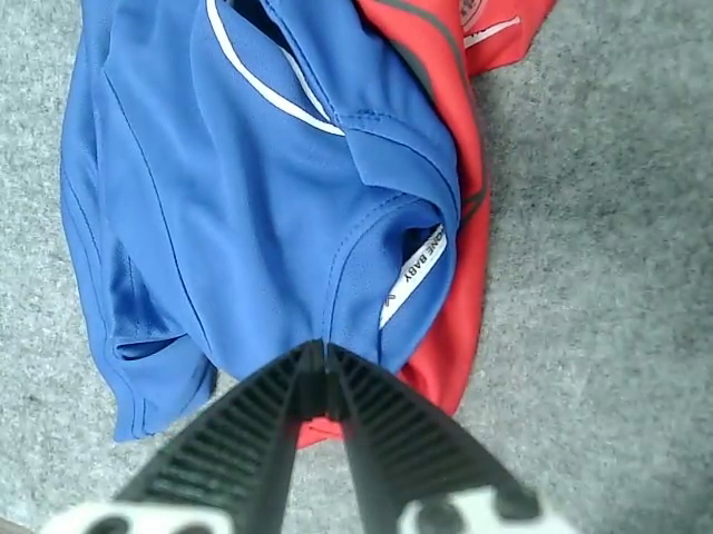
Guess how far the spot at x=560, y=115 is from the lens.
0.211 meters
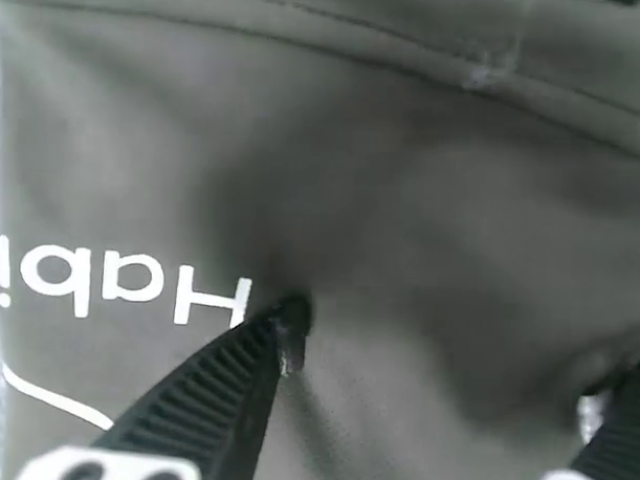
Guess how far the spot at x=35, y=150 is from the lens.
0.120 meters
